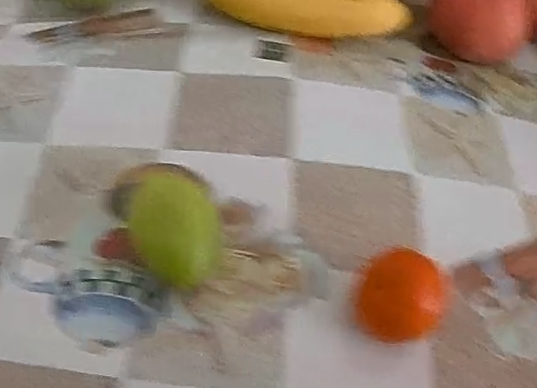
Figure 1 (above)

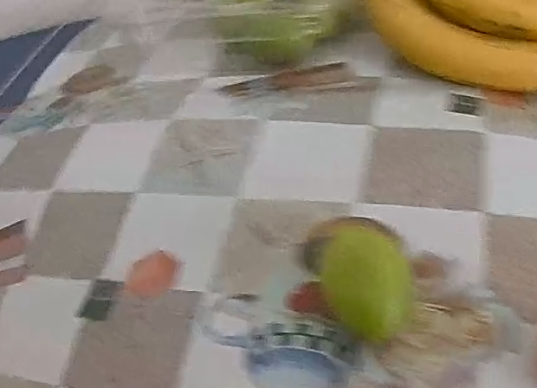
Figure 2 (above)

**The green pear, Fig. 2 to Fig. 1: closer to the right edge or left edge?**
left edge

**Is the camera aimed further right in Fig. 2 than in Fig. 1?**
no

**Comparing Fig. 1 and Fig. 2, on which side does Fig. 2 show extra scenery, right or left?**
left

